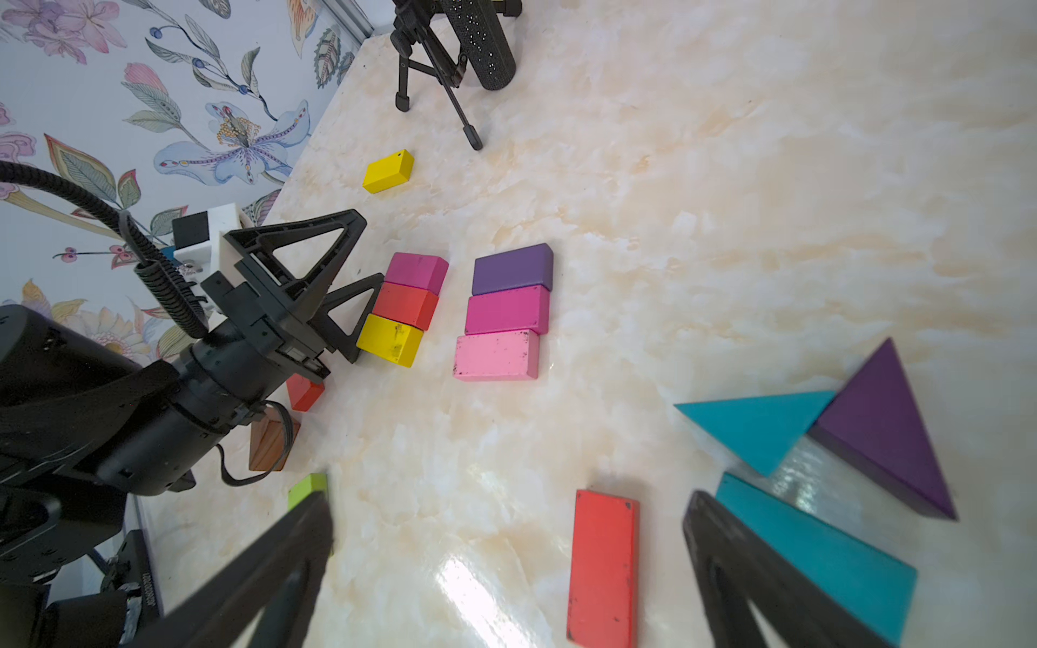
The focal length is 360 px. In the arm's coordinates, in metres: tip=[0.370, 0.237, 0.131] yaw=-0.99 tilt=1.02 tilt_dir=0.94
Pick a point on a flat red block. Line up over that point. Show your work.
Flat red block: at (603, 565)
Spot straight below the gripper: (614, 511)
Offset right in the picture ≈ -0.008 m
Offset up in the picture ≈ -0.022 m
Picture right, in the arm's axes = (cos(yaw), sin(yaw)) = (cos(-0.99), sin(-0.99)) = (0.549, -0.836)
Picture up, in the arm's axes = (-sin(yaw), cos(yaw)) = (0.836, 0.549)
Move = offset right · picture right + offset up · picture up = -0.008 · (0.549, -0.836) + (-0.022) · (0.836, 0.549) = (-0.023, -0.005) m
Target = tip + move = (0.370, 0.237) + (-0.023, -0.005) = (0.347, 0.232) m
Length of the move = √((-0.023)² + (-0.005)²) = 0.024 m
Lined up before the move (within 0.02 m)? 0.024 ≥ 0.02, so no
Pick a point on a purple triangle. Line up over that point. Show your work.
Purple triangle: at (887, 427)
Spot straight below the gripper: (614, 511)
Offset right in the picture ≈ 0.104 m
Offset up in the picture ≈ 0.026 m
Picture right, in the arm's axes = (cos(yaw), sin(yaw)) = (cos(-0.99), sin(-0.99)) = (0.549, -0.836)
Picture up, in the arm's axes = (-sin(yaw), cos(yaw)) = (0.836, 0.549)
Move = offset right · picture right + offset up · picture up = 0.104 · (0.549, -0.836) + 0.026 · (0.836, 0.549) = (0.079, -0.073) m
Target = tip + move = (0.370, 0.237) + (0.079, -0.073) = (0.449, 0.164) m
Length of the move = √(0.079² + (-0.073)²) = 0.108 m
Lined up before the move (within 0.02 m)? 0.108 ≥ 0.02, so no
